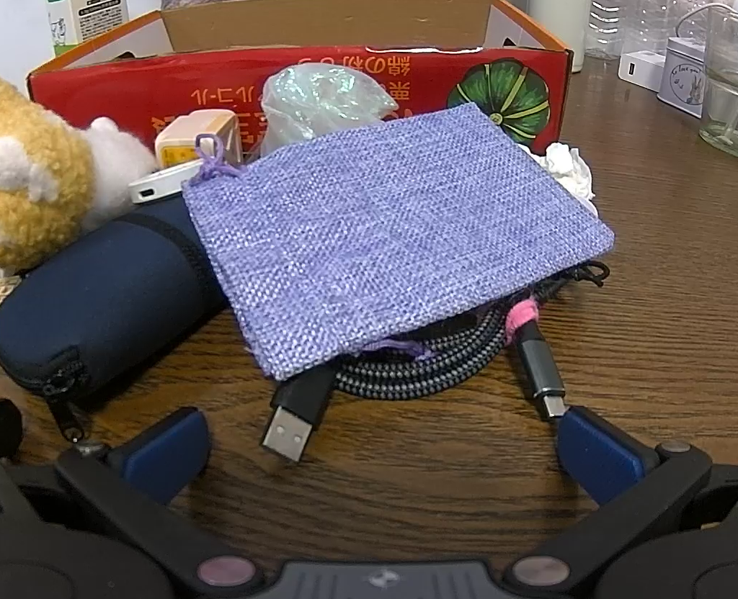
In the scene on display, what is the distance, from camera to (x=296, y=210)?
0.585ft

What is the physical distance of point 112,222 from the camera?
7.51 inches

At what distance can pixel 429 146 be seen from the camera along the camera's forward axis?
0.21 m

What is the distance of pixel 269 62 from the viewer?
0.26 metres

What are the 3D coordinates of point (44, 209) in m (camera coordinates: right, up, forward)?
(-0.117, 0.031, 0.166)

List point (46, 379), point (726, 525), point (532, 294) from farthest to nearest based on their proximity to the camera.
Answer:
point (532, 294) → point (46, 379) → point (726, 525)

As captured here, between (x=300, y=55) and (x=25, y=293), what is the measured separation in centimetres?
17.8

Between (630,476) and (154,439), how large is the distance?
0.10 m

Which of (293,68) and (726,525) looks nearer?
(726,525)

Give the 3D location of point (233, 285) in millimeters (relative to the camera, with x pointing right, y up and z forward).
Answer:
(-40, 4, 155)

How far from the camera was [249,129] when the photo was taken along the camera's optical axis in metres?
0.28

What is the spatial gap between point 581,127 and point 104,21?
48.8cm

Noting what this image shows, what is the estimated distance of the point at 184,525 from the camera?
66mm

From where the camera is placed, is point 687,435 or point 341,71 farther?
point 341,71

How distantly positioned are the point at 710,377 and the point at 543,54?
0.18 m

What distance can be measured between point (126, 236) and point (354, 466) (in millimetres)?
112

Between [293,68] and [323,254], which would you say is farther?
[293,68]

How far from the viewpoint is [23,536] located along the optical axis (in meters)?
0.06

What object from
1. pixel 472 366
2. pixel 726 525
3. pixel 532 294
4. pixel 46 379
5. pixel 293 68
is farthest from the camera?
pixel 293 68

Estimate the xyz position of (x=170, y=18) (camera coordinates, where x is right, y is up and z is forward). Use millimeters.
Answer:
(-192, 267, 437)

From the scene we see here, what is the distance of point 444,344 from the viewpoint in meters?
0.17

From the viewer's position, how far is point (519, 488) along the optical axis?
14.0 centimetres

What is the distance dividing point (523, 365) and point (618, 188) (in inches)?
6.70
